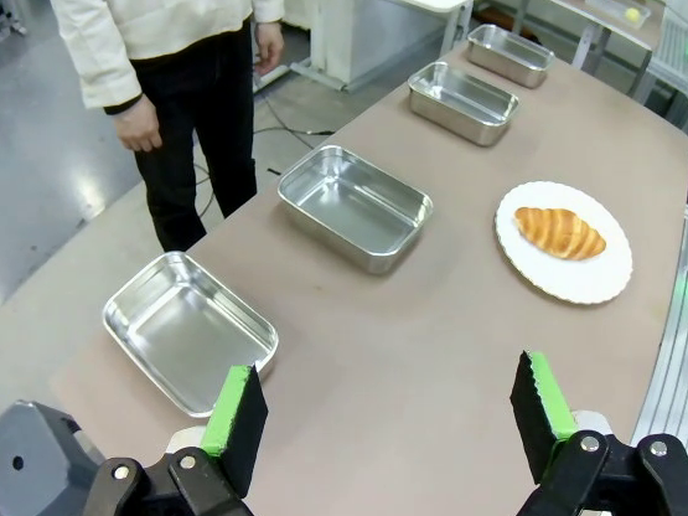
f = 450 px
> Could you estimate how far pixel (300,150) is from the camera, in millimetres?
2035 millimetres
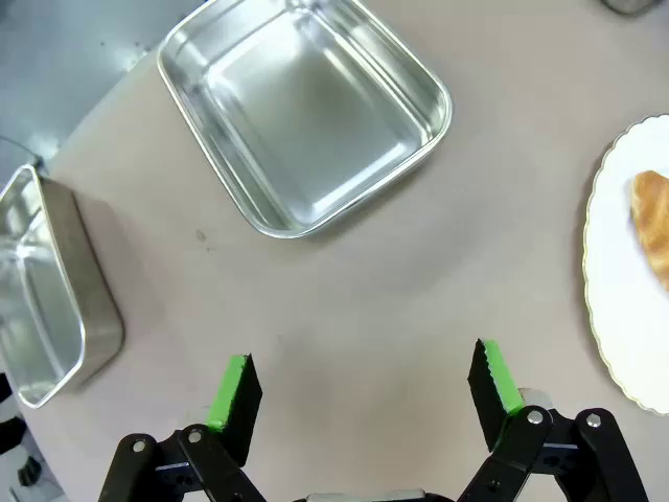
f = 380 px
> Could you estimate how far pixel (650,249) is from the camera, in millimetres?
186 millimetres
